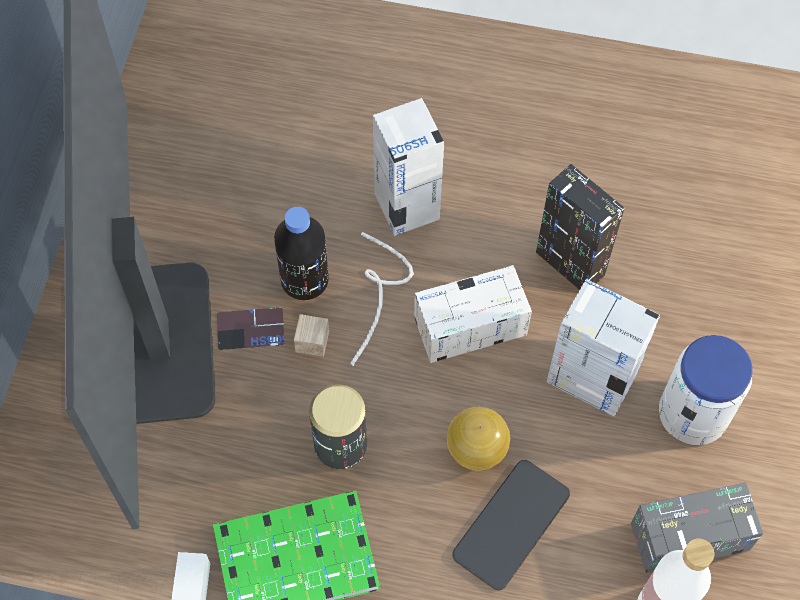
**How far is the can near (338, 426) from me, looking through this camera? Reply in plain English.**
Roughly 5.4 ft.

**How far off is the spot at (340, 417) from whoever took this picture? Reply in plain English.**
The camera is 5.4 ft from the spot at (340, 417).

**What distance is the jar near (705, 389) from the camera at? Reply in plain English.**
5.4 ft from the camera.

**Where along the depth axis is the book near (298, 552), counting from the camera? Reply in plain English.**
Somewhere near 5.5 ft.

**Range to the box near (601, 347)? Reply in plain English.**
The depth is 5.4 ft.

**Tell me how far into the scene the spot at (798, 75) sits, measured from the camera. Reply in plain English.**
6.6 ft, roughly.

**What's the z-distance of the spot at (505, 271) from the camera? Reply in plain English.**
The depth is 5.9 ft.

